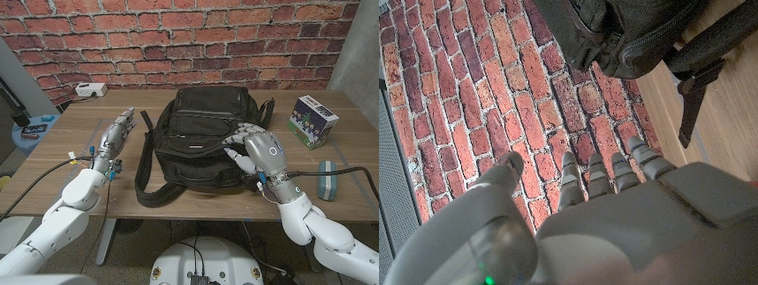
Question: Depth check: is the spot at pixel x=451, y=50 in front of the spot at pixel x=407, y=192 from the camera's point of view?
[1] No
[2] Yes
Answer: 2

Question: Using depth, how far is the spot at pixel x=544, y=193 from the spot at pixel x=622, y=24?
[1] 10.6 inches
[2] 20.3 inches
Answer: 2

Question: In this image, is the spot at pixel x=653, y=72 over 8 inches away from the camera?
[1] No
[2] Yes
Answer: 2

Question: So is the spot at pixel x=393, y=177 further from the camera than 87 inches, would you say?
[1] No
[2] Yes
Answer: 1

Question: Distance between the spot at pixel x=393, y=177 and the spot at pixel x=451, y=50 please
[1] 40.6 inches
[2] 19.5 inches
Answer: 1

